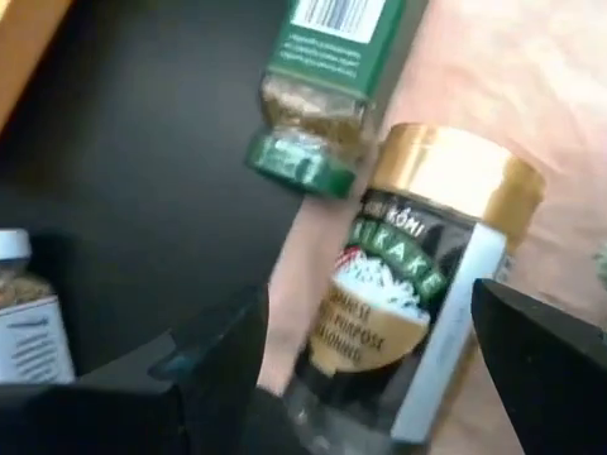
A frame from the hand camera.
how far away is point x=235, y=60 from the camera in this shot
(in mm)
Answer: Approximately 194 millimetres.
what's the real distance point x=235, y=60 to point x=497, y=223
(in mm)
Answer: roughly 140 millimetres
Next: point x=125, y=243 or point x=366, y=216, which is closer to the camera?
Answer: Point x=366, y=216.
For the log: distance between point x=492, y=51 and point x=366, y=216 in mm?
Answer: 101 millimetres or so.
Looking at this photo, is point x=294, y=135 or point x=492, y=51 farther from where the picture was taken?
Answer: It would be point x=492, y=51.
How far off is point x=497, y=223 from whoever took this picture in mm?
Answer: 119 millimetres from the camera.
